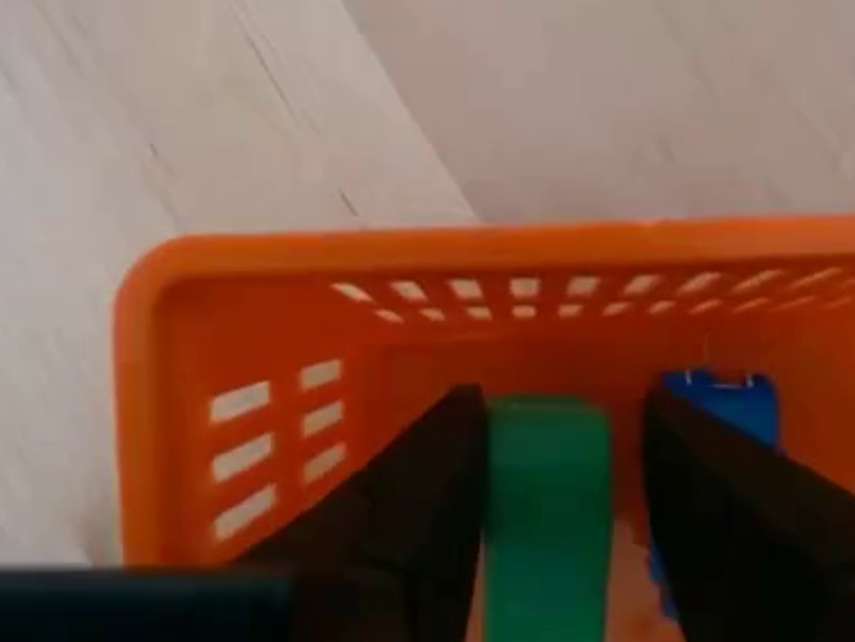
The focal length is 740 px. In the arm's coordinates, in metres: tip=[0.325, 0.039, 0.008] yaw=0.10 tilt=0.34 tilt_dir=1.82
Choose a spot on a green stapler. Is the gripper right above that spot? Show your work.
Green stapler: pixel (542, 515)
Where the gripper would land: (571, 423)
Offset right in the picture ≈ -0.005 m
Offset up in the picture ≈ -0.010 m
Picture right, in the arm's axes = (cos(yaw), sin(yaw)) = (cos(0.10), sin(0.10)) = (0.995, 0.100)
Picture up, in the arm's axes = (-sin(yaw), cos(yaw)) = (-0.100, 0.995)
Move = offset right × picture right + offset up × picture up = -0.005 × (0.995, 0.100) + (-0.010) × (-0.100, 0.995) = (-0.004, -0.010) m
Goal = tip + move = (0.325, 0.039) + (-0.004, -0.010) = (0.321, 0.029) m
Distance to move = √((-0.004)² + (-0.010)²) = 0.011 m
Lined up (within 0.02 m)? 0.011 < 0.02, so yes
